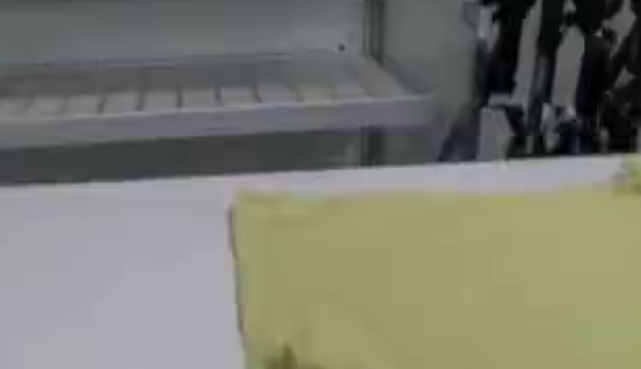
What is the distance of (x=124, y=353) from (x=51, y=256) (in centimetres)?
12.1

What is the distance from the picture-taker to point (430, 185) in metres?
0.52

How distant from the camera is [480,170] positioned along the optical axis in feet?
1.81

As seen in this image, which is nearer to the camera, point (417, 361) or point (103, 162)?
point (417, 361)

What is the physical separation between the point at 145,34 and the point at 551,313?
1.07m

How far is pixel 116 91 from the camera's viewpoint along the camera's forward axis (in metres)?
1.08

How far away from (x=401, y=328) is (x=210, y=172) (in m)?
1.04

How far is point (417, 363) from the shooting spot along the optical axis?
306mm

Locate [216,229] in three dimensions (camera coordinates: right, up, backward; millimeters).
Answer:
(-67, -29, -439)

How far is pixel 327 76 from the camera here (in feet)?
3.84

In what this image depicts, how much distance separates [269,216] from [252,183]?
2.74 inches

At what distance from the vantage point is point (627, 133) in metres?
1.28

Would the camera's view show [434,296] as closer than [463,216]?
Yes

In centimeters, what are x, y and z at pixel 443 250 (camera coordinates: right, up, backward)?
(7.0, -3.9, -41.6)

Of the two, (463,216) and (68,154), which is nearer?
(463,216)

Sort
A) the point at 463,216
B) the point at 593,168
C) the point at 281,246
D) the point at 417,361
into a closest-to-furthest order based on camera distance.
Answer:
1. the point at 417,361
2. the point at 281,246
3. the point at 463,216
4. the point at 593,168

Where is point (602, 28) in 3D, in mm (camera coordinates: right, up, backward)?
(403, 224, -1083)

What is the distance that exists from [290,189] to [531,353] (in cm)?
23.5

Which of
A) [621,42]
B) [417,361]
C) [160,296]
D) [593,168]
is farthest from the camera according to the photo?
[621,42]

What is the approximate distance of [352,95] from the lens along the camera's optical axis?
3.496ft

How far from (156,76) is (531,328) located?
944 millimetres

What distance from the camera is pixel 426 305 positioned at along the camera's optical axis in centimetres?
35.4

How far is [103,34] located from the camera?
1253 millimetres
